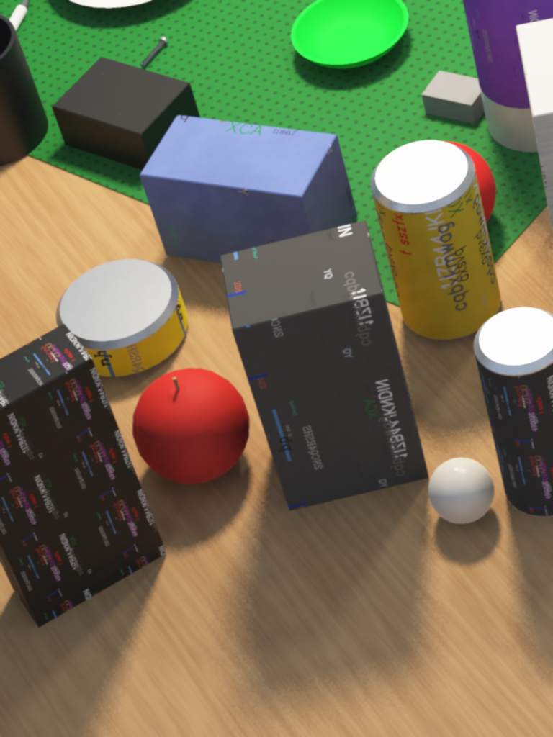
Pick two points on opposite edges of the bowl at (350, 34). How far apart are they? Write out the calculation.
Actual size ≈ 8.5 cm
Opposite edges: (291, 34), (402, 34)
Size in the image = 402 − 291 = 111 px
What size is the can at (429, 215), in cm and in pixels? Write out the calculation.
Actual size ≈ 13.2 cm
Opposite edges: (415, 143), (455, 338)
Size in the image = √((455 − 415)² + (338 − 143)²) = 199 px
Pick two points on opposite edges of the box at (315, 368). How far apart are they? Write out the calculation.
Actual size ≈ 9.0 cm
Opposite edges: (249, 385), (397, 348)
Size in the image = √((397 − 249)² + (385 − 348)²) = 153 px
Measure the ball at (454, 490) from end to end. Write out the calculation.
Actual size ≈ 3.9 cm
Opposite edges: (428, 490), (494, 490)
Size in the image = 494 − 428 = 66 px
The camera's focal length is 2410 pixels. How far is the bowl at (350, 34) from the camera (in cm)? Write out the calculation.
Depth = focal length × actual size ÷ size in the image = 2410 × 8.5 ÷ 111 = 184.5 cm
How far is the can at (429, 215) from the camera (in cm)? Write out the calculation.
Depth = focal length × actual size ÷ size in the image = 2410 × 13.2 ÷ 199 = 159.9 cm
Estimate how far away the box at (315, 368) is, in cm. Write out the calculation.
Depth = focal length × actual size ÷ size in the image = 2410 × 9.0 ÷ 153 = 141.8 cm
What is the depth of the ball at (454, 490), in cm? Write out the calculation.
Depth = focal length × actual size ÷ size in the image = 2410 × 3.9 ÷ 66 = 142.4 cm
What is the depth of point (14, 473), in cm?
138.8
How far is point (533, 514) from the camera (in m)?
1.446
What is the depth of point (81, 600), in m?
1.478
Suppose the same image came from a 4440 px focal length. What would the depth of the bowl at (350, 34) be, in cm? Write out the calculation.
Depth = focal length × actual size ÷ size in the image = 4440 × 8.5 ÷ 111 = 340.0 cm
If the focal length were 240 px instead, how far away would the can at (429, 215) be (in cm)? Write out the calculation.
Depth = focal length × actual size ÷ size in the image = 240 × 13.2 ÷ 199 = 15.9 cm
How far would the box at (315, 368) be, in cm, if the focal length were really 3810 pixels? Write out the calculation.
Depth = focal length × actual size ÷ size in the image = 3810 × 9.0 ÷ 153 = 224.1 cm
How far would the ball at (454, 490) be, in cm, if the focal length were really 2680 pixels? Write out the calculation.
Depth = focal length × actual size ÷ size in the image = 2680 × 3.9 ÷ 66 = 158.4 cm
